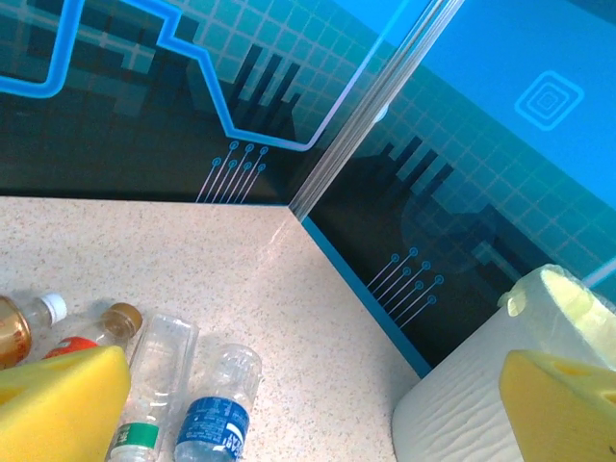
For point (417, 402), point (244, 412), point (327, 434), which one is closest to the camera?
point (244, 412)

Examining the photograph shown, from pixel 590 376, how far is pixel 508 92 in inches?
26.86

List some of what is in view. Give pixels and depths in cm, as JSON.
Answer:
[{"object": "blue-labelled bottle", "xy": [217, 419], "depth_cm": 35.2}]

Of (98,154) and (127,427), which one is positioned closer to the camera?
(127,427)

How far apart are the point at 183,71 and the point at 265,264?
0.335m

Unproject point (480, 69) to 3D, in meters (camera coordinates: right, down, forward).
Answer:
(0.307, -0.286, 0.660)

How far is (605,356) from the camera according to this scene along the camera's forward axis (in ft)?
1.733

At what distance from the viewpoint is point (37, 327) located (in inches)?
13.35

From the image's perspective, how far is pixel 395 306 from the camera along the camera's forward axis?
0.786 meters

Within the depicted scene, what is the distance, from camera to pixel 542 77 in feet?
1.970

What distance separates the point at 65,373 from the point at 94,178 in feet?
1.792

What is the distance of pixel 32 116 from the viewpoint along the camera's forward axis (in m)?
0.436

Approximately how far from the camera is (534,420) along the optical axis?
7.9 cm

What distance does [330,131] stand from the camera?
2.611 ft

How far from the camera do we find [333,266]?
80.0 centimetres

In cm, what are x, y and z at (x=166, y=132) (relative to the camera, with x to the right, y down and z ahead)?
(-21.3, -14.8, 56.1)

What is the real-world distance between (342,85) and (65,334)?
0.595 meters

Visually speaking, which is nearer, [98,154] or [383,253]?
[98,154]
